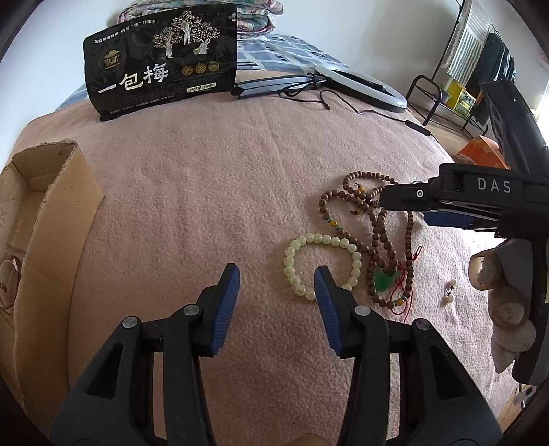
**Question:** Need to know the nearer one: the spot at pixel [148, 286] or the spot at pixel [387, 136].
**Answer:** That's the spot at pixel [148, 286].

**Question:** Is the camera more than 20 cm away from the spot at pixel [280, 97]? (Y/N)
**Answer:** Y

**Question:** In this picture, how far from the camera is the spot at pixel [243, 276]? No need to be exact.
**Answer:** Approximately 14 cm.

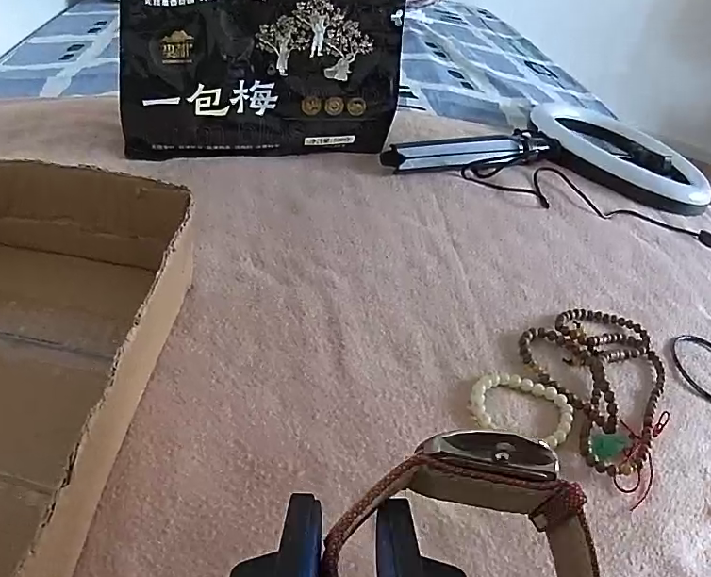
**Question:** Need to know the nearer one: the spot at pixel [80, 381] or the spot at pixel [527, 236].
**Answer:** That's the spot at pixel [80, 381].

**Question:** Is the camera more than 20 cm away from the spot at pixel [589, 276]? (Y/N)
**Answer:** Y

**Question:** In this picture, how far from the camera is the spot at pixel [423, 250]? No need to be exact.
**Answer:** Approximately 42 cm.

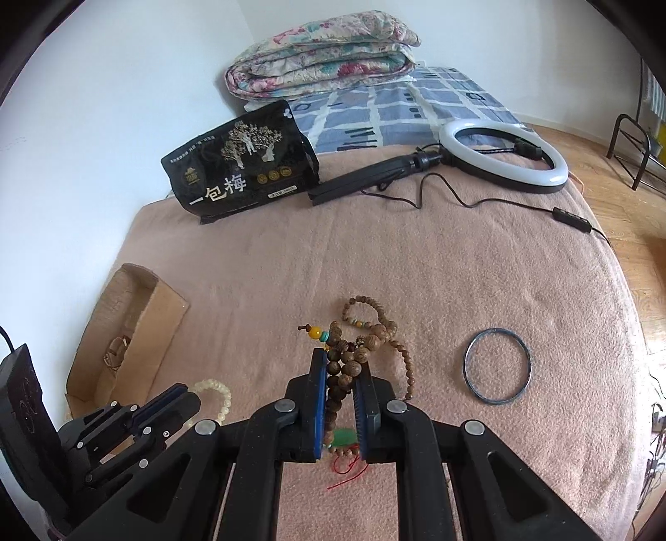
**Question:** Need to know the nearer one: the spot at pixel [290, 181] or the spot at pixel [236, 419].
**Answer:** That's the spot at pixel [236, 419].

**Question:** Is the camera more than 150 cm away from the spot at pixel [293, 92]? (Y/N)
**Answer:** N

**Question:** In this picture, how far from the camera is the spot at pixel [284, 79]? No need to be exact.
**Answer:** Approximately 78 cm.

